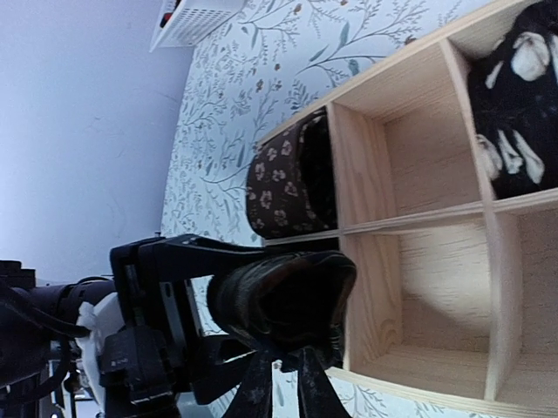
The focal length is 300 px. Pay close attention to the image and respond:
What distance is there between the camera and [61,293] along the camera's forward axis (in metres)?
0.15

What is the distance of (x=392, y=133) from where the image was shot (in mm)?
177

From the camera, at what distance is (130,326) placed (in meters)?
0.14

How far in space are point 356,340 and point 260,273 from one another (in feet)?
0.20

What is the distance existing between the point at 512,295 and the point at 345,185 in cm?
9.5

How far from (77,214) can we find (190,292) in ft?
2.15

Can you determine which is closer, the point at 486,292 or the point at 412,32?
the point at 486,292

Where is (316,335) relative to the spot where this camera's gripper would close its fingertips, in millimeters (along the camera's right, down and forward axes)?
(16, 9, 39)

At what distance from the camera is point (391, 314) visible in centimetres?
15.7

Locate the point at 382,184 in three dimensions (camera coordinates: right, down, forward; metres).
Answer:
(0.060, -0.014, 0.168)

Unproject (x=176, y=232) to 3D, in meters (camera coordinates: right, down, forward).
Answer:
(-0.218, 0.052, 0.598)

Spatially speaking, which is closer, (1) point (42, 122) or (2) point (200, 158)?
(2) point (200, 158)

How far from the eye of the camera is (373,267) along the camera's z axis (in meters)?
0.15

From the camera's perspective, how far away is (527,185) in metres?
0.07

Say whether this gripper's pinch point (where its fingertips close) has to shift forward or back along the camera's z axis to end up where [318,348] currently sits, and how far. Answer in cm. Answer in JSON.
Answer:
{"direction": "forward", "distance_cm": 3.9}

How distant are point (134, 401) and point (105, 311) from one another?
69 millimetres

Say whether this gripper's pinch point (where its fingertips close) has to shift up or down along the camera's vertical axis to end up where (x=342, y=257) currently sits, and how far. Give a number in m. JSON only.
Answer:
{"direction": "up", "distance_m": 0.030}

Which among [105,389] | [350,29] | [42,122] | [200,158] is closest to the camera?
[105,389]

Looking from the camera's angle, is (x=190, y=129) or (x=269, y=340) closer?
(x=269, y=340)

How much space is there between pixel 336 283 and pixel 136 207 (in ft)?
2.41

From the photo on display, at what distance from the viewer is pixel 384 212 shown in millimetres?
165

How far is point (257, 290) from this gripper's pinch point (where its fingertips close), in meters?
0.03

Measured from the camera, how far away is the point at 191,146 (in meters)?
0.55

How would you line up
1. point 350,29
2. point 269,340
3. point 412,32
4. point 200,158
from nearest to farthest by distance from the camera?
point 269,340
point 412,32
point 350,29
point 200,158

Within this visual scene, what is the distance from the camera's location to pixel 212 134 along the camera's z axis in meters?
0.46

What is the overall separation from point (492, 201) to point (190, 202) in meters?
0.51

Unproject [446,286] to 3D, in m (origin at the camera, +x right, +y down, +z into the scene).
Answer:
(0.093, 0.044, 0.145)
